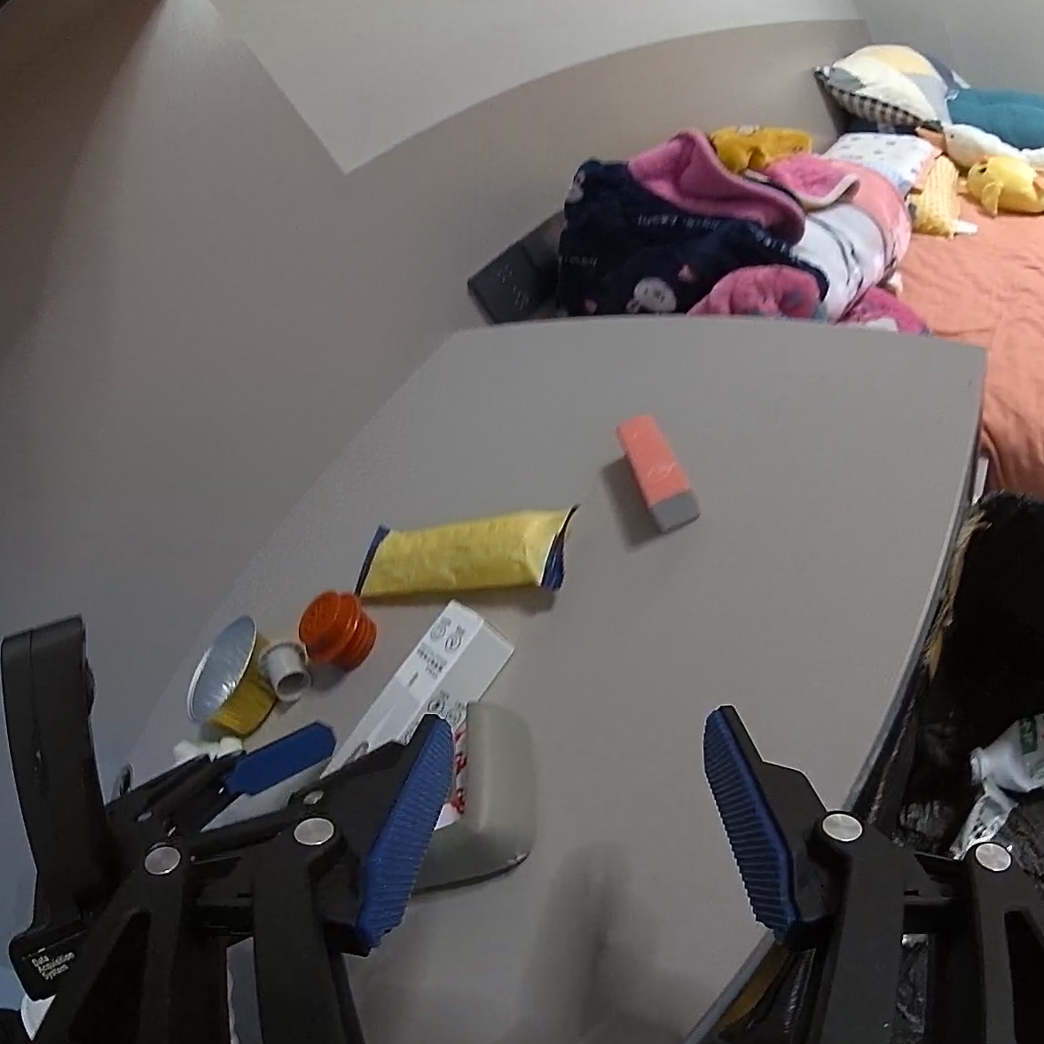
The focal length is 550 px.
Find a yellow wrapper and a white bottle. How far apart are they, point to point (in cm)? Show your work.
Yellow wrapper: at (519, 548), depth ≈ 24.9 cm
White bottle: at (1021, 768), depth ≈ 30.2 cm
Difference in the image plane ≈ 40.6 cm
Depth difference = 30.2 − 24.9 = 5.3 cm
Distance = √(difference in the image plane² + depth difference²) = √(40.6² + 5.3²) = 40.9 cm
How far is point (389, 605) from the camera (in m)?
0.304
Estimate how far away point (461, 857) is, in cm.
16.9
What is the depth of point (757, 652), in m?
0.192
